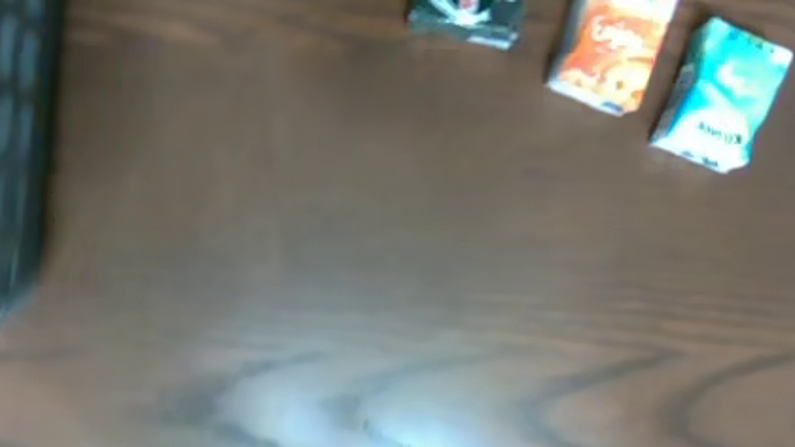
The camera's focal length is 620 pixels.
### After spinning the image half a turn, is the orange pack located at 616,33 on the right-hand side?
no

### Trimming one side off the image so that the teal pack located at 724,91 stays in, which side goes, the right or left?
left

